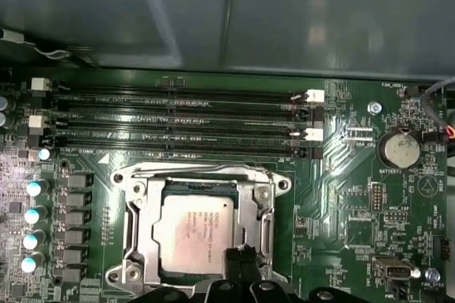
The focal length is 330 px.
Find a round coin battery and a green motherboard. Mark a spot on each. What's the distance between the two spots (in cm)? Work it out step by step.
Round coin battery: pixel (400, 149), depth: about 18.4 cm
Green motherboard: pixel (348, 193), depth: about 18.8 cm
Offset in the image plane: about 3.8 cm
Depth offset = 18.8 - 18.4 = 0.4 cm
Straight-line distance = sqrt(offset in the image plane^2 + depth offset^2) = sqrt(3.8^2 + 0.4^2) = 3.8 cm
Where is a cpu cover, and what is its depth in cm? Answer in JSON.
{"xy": [258, 197], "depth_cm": 18.1}
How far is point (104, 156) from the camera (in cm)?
18.9
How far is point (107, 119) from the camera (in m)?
0.19
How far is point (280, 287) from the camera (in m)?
0.11
